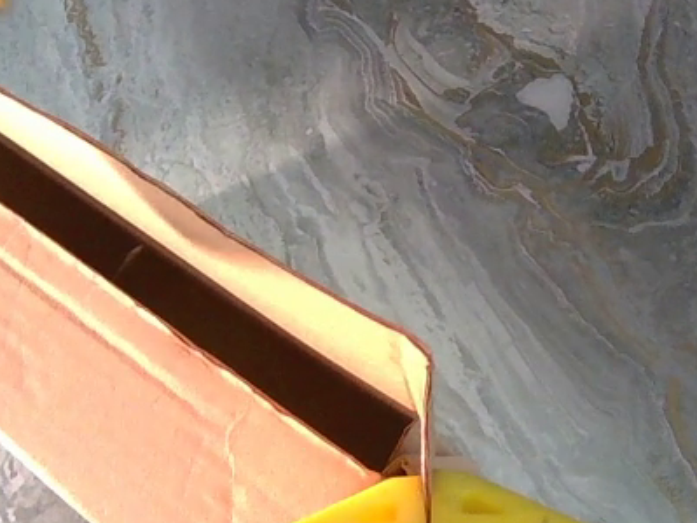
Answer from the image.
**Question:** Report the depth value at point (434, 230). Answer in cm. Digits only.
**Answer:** 23.6

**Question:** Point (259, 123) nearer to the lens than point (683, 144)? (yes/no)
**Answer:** No.

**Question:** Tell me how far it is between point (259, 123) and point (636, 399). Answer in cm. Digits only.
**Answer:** 16.8

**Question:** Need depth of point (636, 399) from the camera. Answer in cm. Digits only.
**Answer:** 20.4

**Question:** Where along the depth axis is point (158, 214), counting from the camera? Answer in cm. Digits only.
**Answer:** 11.7

